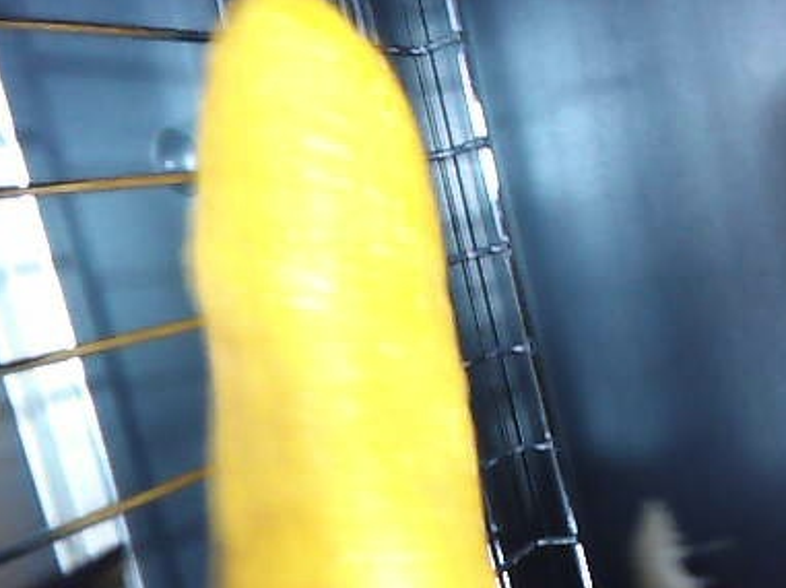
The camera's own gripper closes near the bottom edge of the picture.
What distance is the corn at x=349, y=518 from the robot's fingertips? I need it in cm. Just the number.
1.5

